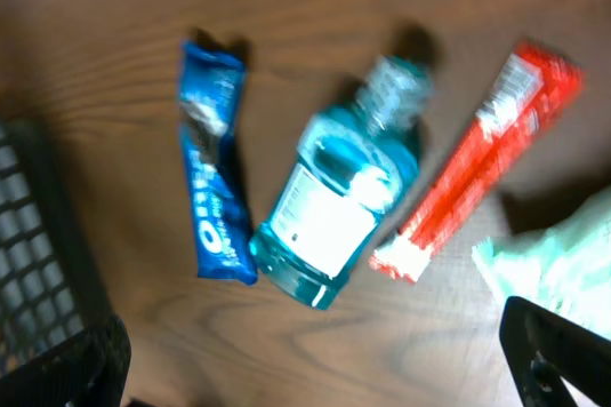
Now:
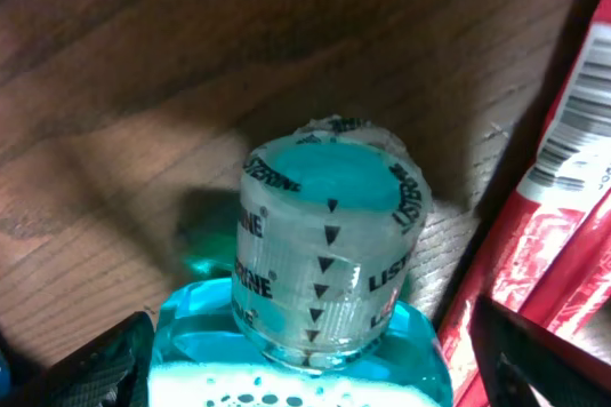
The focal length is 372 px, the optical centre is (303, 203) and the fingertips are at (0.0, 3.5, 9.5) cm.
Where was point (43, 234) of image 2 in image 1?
[287, 80]
